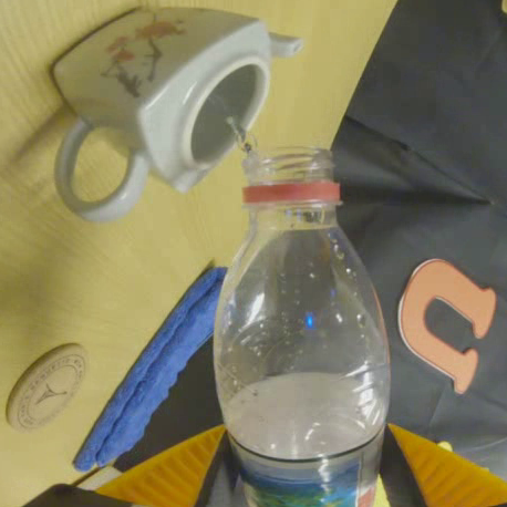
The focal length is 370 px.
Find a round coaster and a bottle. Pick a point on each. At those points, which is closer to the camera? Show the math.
Round coaster: at (43, 391), depth: about 21.8 cm
Bottle: at (299, 328), depth: about 10.0 cm
Depths: 10.0 < 21.8
Answer: bottle
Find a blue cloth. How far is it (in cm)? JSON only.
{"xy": [157, 361], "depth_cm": 38.5}
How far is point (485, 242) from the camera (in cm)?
82.2
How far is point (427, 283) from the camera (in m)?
0.77
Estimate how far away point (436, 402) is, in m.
0.74
